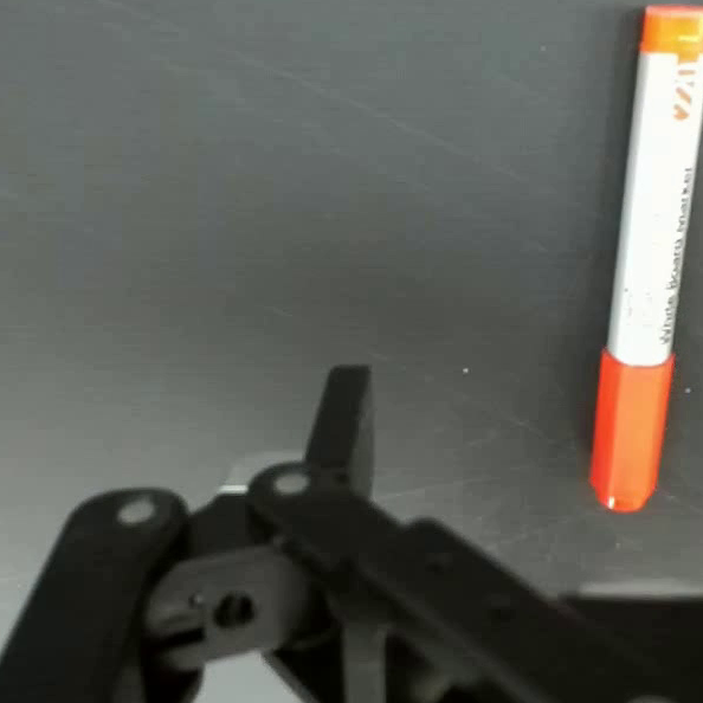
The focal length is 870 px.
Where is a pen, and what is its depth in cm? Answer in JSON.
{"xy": [651, 255], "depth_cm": 21.9}
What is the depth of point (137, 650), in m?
0.09
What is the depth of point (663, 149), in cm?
20.8
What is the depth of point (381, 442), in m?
0.27
